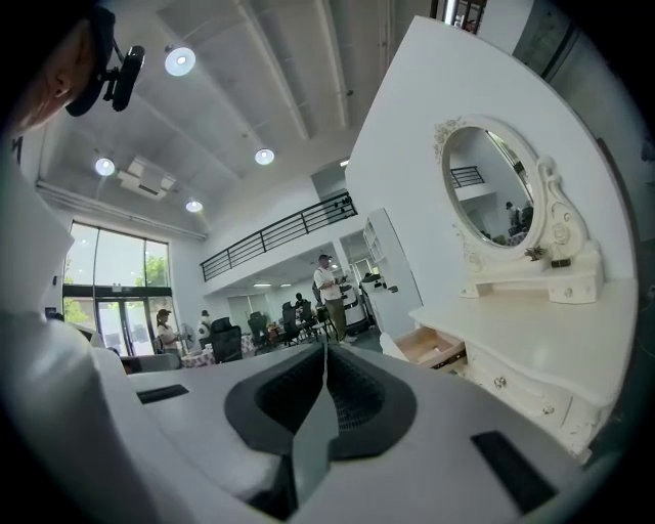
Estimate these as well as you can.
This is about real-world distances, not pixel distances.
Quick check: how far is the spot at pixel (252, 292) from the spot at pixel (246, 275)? 2.13 m
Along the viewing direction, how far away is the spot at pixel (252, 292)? 6.53 m
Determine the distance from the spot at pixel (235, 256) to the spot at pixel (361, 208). 4.42 m
